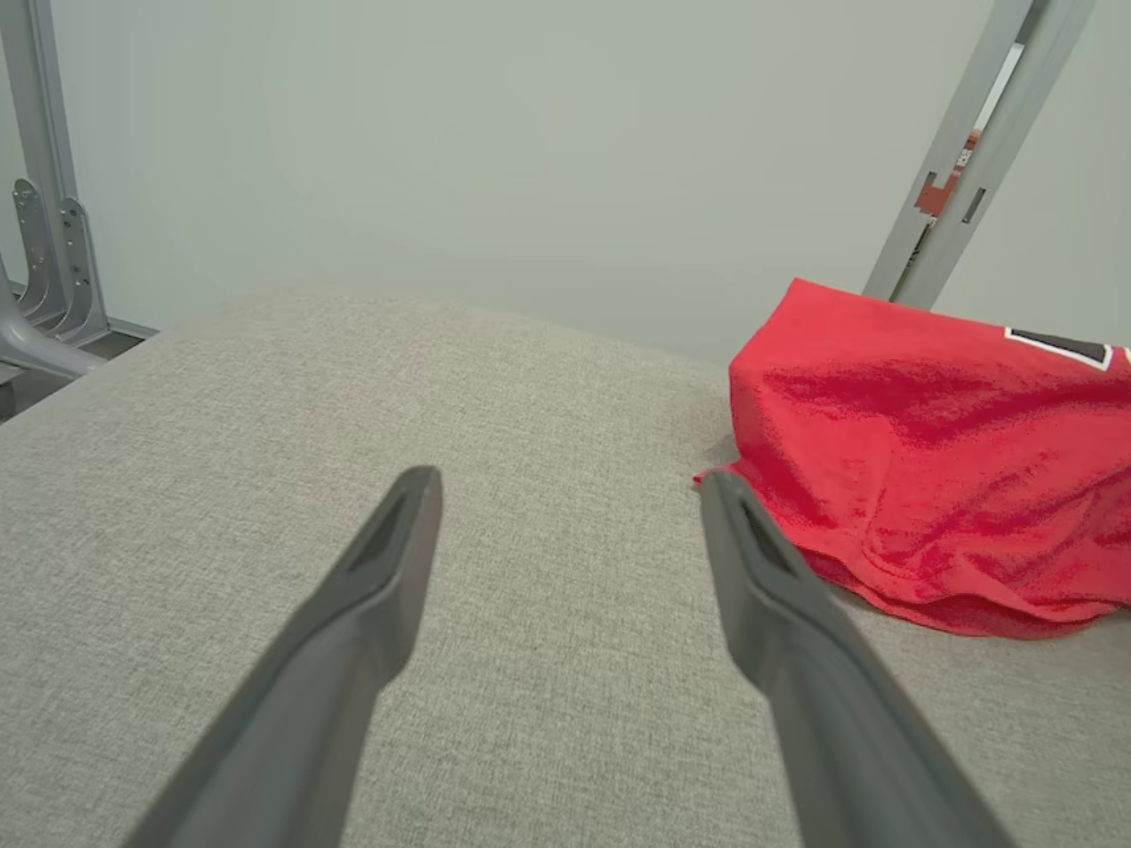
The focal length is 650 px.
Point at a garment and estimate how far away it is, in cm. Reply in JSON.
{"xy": [1023, 480], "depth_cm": 28.1}
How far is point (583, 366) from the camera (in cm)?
40.5
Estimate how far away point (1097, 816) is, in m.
0.208
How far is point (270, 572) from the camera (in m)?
0.232
